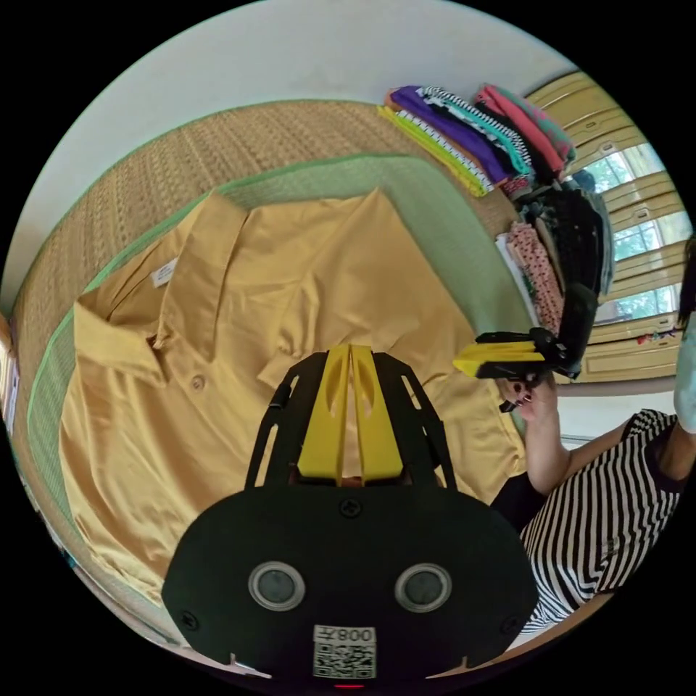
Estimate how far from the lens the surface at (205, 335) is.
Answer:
About 16.3 centimeters
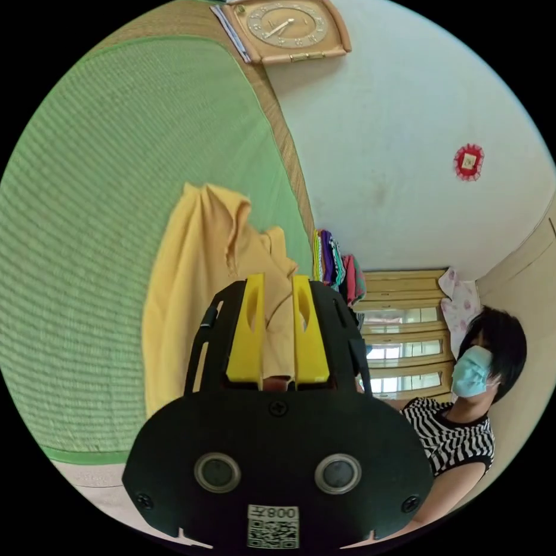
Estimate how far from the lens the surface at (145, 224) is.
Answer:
About 13.3 centimeters
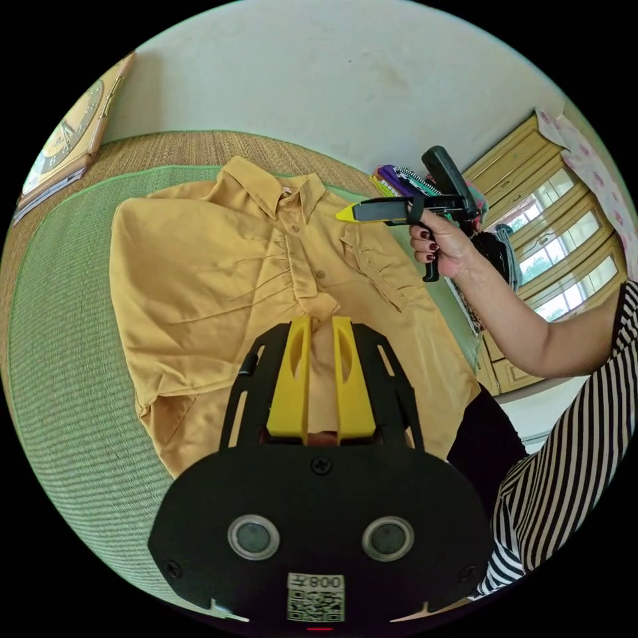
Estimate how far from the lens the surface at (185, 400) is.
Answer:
About 15.2 centimeters
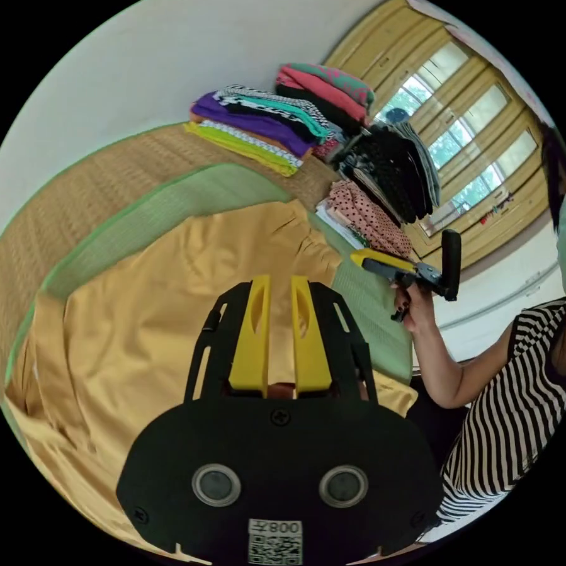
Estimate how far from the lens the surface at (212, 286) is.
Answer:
About 24.7 centimeters
